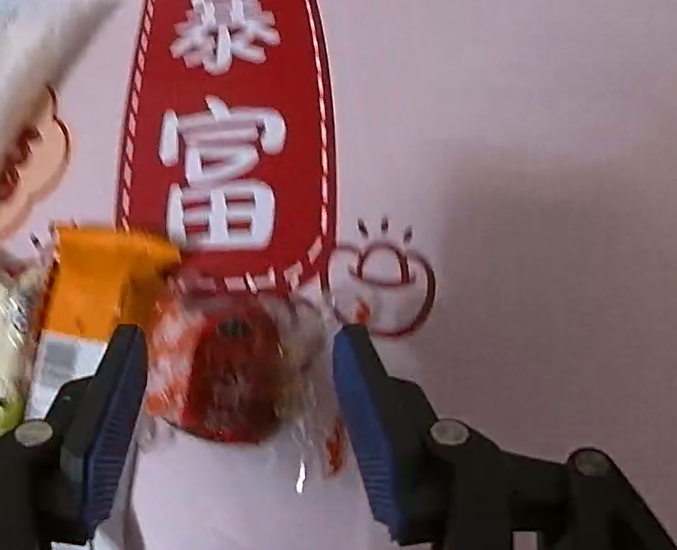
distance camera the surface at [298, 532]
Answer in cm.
I'd say 15.8 cm.
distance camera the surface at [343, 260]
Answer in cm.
I'd say 18.7 cm.
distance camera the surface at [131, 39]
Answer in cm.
I'd say 21.7 cm.
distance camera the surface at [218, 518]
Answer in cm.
I'd say 15.7 cm.
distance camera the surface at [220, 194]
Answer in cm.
I'd say 19.3 cm.
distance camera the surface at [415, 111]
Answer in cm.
I'd say 20.8 cm.
